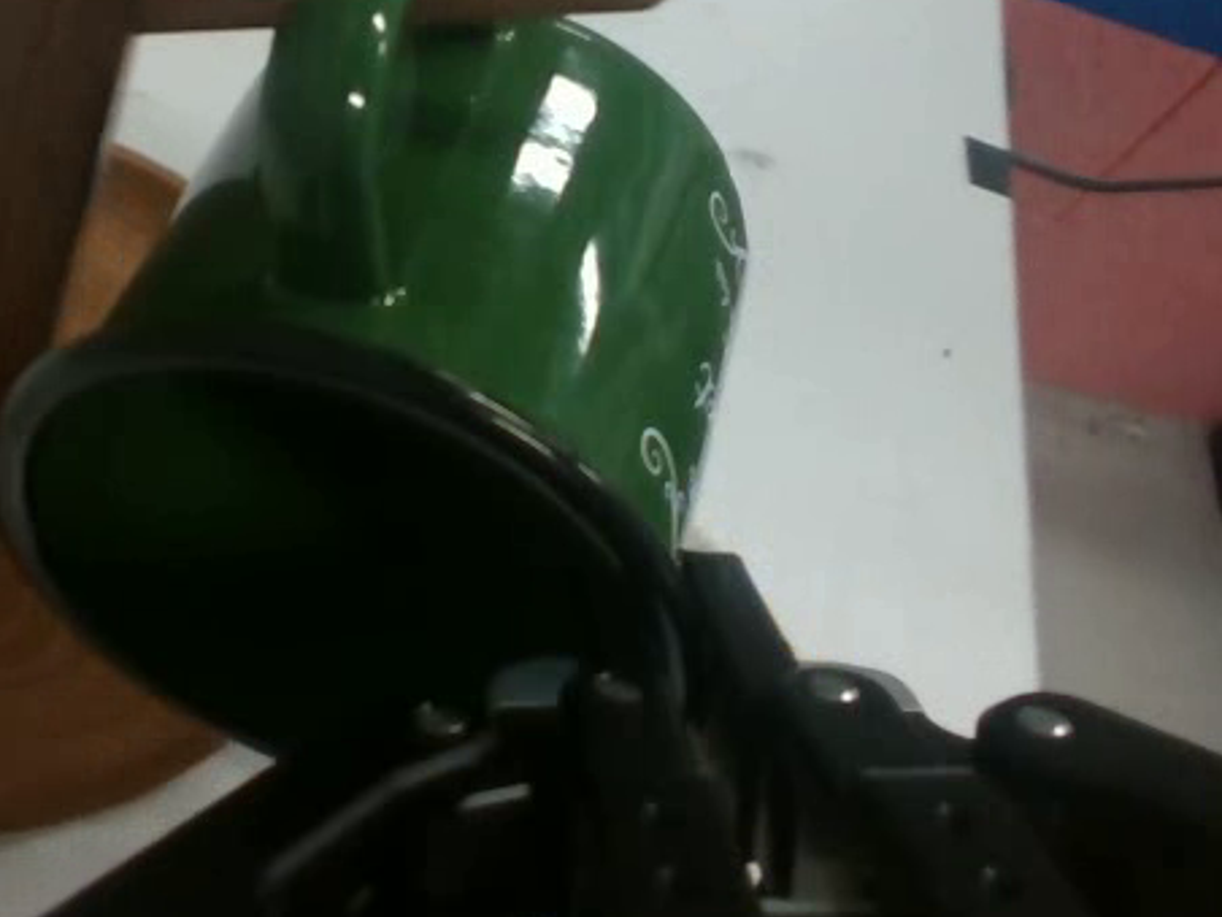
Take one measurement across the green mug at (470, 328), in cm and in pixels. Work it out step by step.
Real size ≈ 9.9 cm
Edges: (206, 715), (648, 68)
Apparent size = √((648 − 206)² + (715 − 68)²) = 784 px
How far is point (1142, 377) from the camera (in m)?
1.239
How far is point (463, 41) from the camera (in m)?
0.188
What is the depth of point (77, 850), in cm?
28.8
